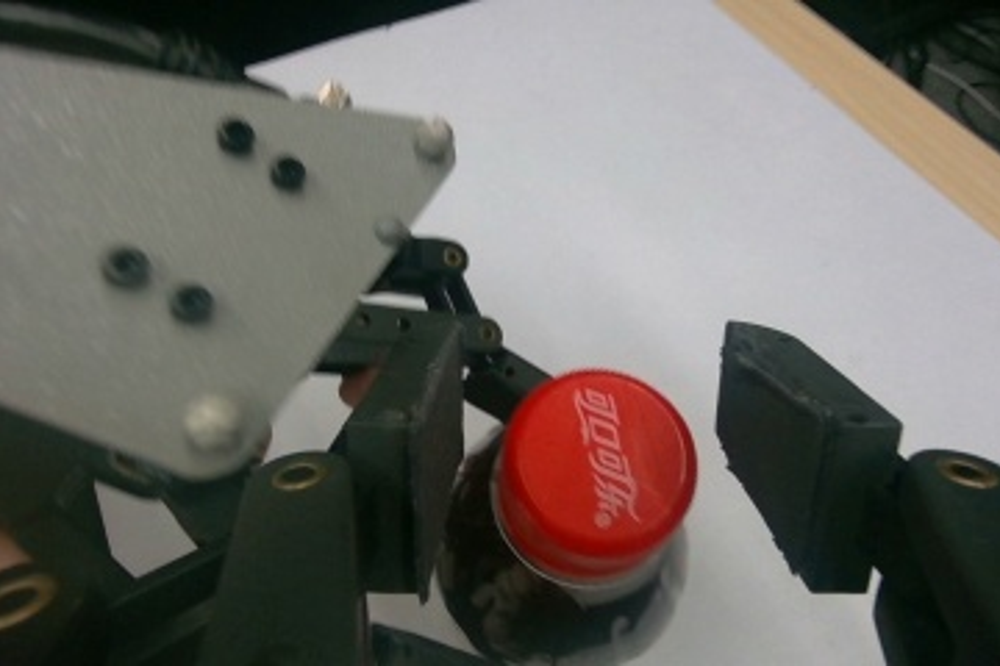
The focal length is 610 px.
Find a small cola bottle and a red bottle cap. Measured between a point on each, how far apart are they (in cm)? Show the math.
Small cola bottle: pixel (562, 564), depth ≈ 9.4 cm
Red bottle cap: pixel (598, 473), depth ≈ 7.5 cm
Gap across the image ≈ 1.9 cm
Depth gap = 9.4 - 7.5 = 1.9 cm
Straight-line distance = sqrt(gap across the image^2 + depth gap^2) = sqrt(1.9^2 + 1.9^2) = 2.7 cm
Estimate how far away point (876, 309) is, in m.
0.336
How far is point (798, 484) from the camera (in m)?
0.097
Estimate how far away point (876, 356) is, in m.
0.321
